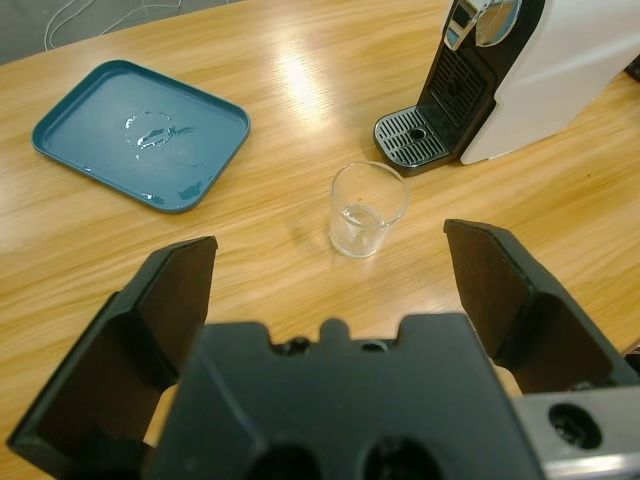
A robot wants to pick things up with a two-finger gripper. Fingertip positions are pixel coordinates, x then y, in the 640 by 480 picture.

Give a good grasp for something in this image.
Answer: [[324, 188], [409, 217]]

